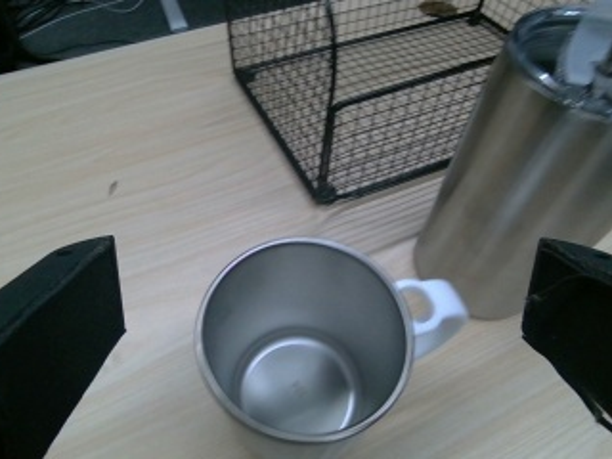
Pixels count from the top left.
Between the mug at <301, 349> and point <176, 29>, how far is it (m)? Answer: Around 1.732 m.
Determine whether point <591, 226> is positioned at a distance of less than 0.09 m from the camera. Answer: No.
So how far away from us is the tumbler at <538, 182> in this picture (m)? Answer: Around 0.186 m.
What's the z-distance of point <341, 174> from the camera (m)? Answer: Around 0.350 m.
